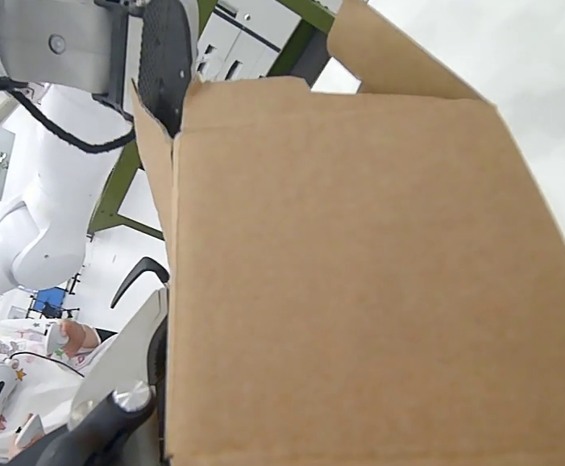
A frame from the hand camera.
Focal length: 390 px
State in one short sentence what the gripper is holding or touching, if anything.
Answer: The gripper appears to be holding a cardboard box by its edge.
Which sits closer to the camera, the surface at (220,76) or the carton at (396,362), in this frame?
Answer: the carton at (396,362)
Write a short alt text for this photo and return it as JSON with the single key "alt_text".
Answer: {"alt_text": "Close-up wrist-camera view of a brown cardboard box with open flaps, with white robot parts and a green-framed structure behind it."}
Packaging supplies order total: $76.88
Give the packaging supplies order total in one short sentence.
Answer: The packaging supplies order total is $76.88.
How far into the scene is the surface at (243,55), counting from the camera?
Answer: 156.0 cm
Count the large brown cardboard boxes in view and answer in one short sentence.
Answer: There is one large brown cardboard box.
